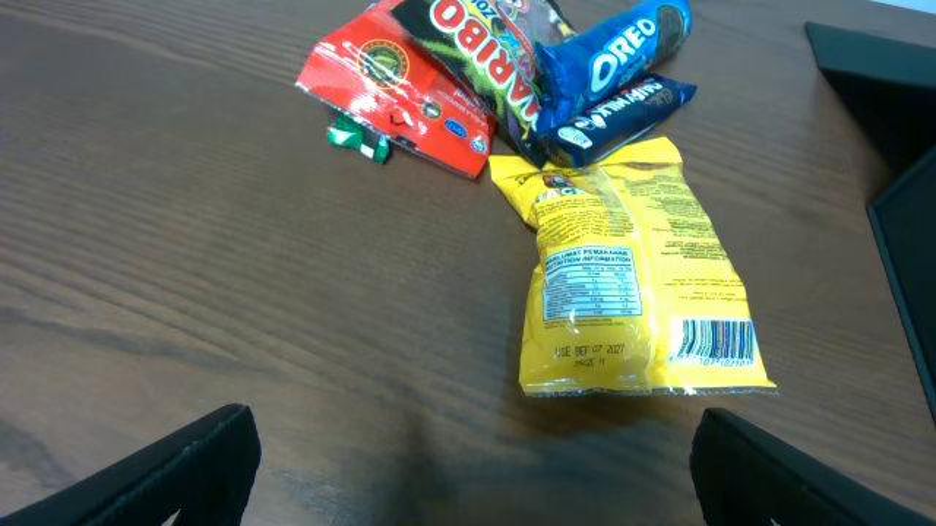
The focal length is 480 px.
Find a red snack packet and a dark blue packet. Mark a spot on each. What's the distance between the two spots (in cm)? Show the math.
Red snack packet: pixel (369, 73), depth ~ 26.3 cm
Dark blue packet: pixel (612, 124), depth ~ 28.3 cm
Offset across the image ~ 14.2 cm
Depth offset = 28.3 - 26.3 = 2.0 cm
Distance = sqrt(offset across the image**2 + depth offset**2) = sqrt(14.2**2 + 2.0**2) = 14.3 cm
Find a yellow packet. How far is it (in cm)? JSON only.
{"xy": [638, 328], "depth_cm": 19.2}
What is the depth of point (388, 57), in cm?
26.6
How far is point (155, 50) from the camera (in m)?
0.33
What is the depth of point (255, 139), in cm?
28.4
